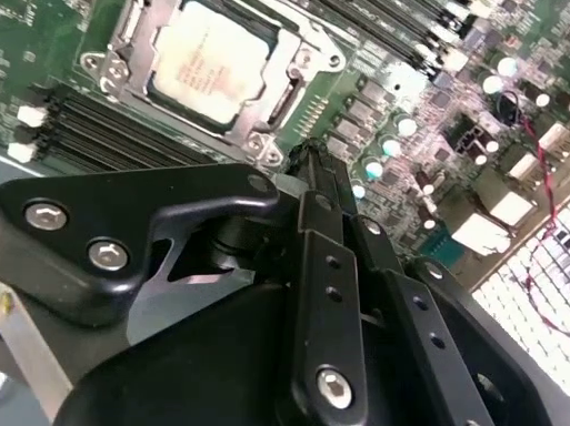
Input: Quick check: how far is the cpu at (212, 59) from the point at (97, 142)?
(a) 7.5 centimeters
(b) 16.0 centimeters
Output: (a)
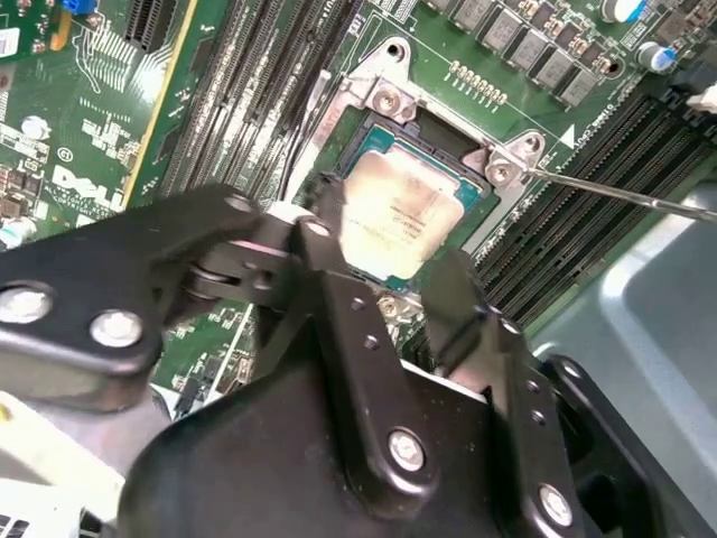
Input: Quick check: how far is the point at (215, 82) from the point at (156, 128)?
(a) 3.0 centimeters
(b) 5.7 centimeters
Output: (a)
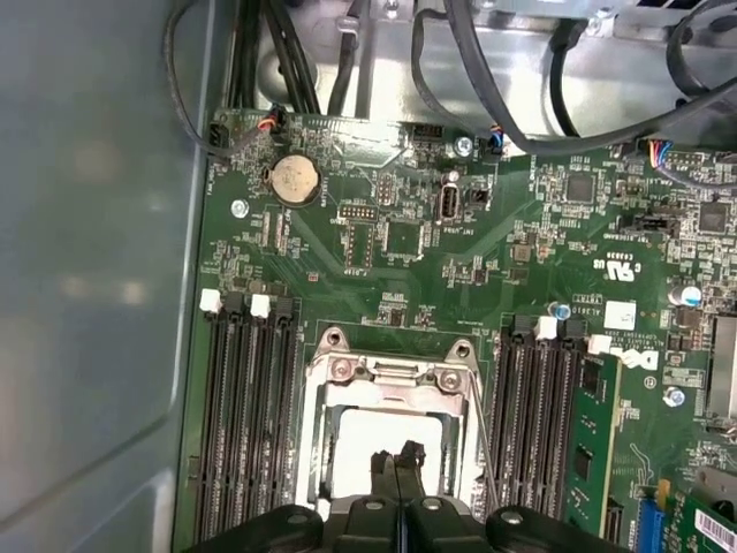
Input: Quick check: how far is the round silver battery at (294, 177) from the board at (392, 242)?
(a) 5.0 centimeters
(b) 2.3 centimeters
Output: (a)
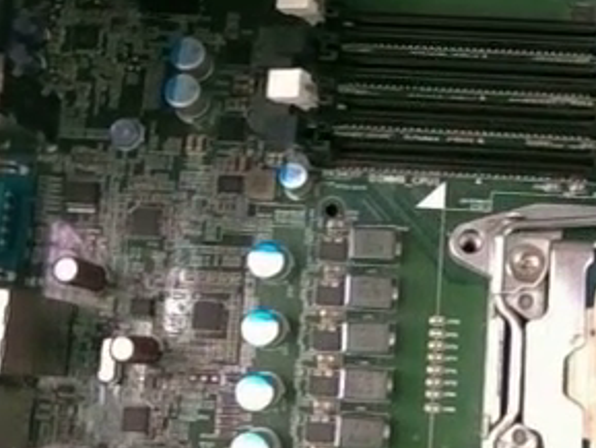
Input: Quick check: how far is the silver metal bracket at (504, 376) from the point at (469, 244)?
(a) 1.6 centimeters
(b) 0.4 centimeters
(c) 0.8 centimeters
(d) 3.2 centimeters
Output: (d)
